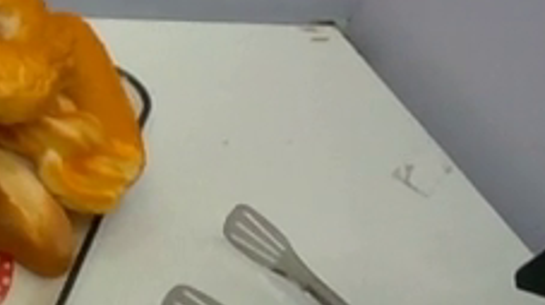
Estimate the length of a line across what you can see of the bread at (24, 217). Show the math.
Actual size ≈ 5.0 cm
Edges: (4, 250), (42, 188)
Size in pixels = √((42 - 4)² + (250 - 188)²) = 73 px
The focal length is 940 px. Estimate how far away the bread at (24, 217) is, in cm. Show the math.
Distance from the camera = focal length × actual size / size in pixels = 940 × 5.0 / 73 = 64.4 cm
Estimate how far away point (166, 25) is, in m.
0.98
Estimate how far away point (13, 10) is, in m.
0.66
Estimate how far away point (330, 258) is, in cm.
82.0
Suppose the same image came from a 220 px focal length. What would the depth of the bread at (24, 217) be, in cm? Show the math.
Distance from the camera = focal length × actual size / size in pixels = 220 × 5.0 / 73 = 15.1 cm
